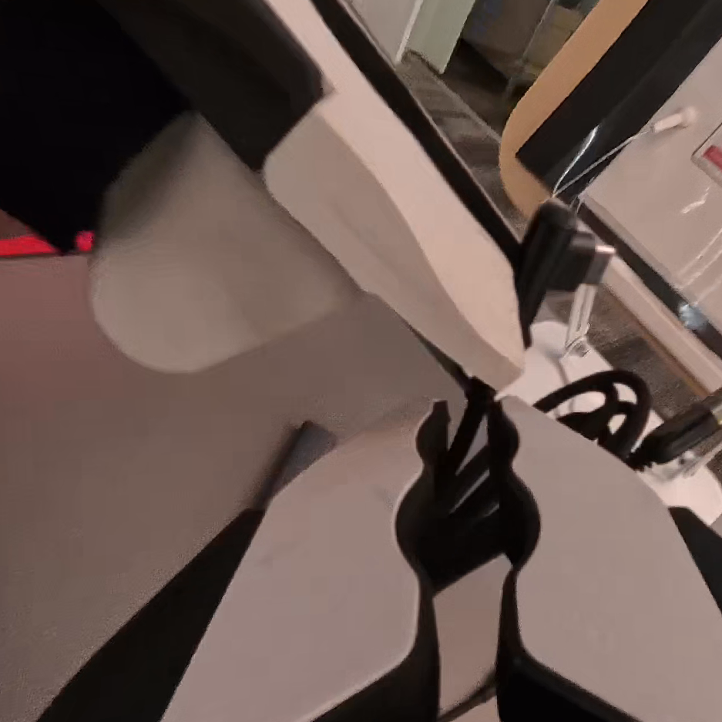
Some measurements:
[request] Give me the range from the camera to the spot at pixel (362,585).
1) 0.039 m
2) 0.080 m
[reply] 2
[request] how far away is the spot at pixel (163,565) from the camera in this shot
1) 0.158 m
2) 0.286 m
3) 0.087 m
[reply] 2
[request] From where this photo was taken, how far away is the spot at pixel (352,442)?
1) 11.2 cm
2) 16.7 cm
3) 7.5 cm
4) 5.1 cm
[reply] 1
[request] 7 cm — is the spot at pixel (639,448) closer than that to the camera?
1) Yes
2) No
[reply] 2
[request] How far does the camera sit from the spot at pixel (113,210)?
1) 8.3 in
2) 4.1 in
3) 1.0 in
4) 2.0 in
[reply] 2
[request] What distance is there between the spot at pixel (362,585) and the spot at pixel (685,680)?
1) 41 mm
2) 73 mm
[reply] 1
